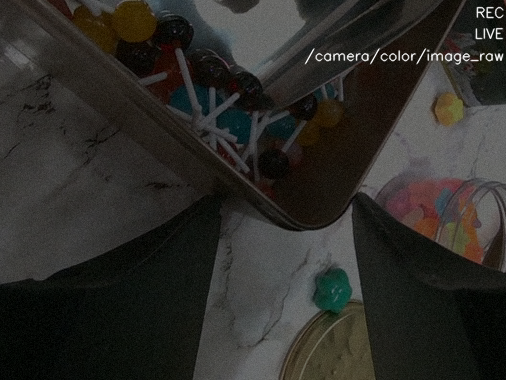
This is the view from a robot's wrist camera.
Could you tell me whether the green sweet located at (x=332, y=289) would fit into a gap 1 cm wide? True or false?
False.
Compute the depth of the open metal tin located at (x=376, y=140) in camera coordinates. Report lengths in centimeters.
14.7 cm.
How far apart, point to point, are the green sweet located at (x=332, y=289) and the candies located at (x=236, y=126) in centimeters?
10.8 cm.
